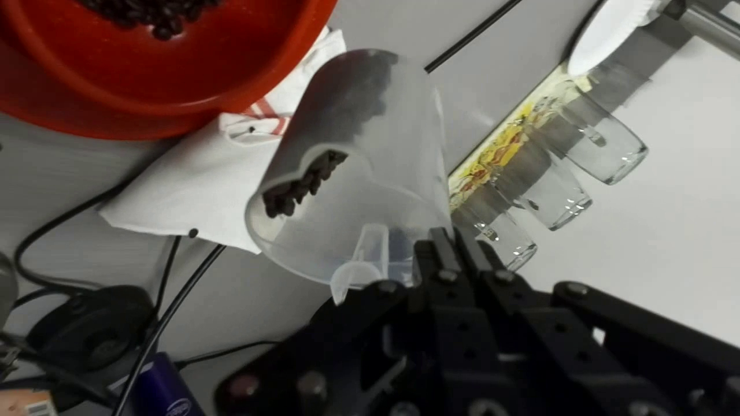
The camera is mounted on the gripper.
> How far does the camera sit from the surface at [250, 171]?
40.1cm
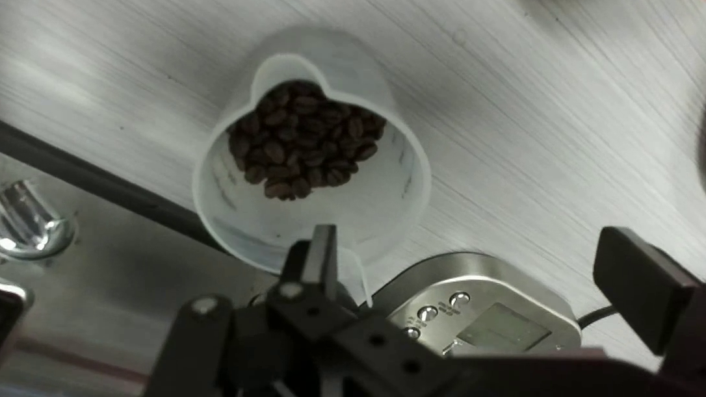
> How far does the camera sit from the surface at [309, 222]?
21.3cm
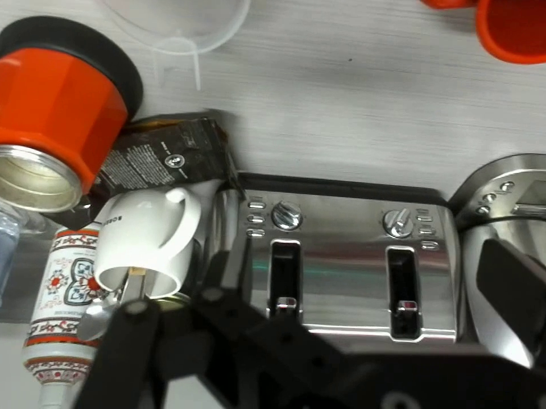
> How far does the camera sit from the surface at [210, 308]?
11.1cm
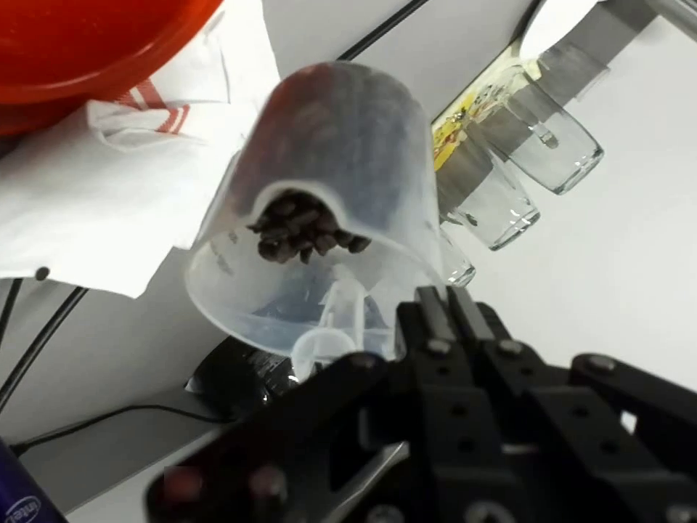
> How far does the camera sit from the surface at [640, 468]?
8.1cm
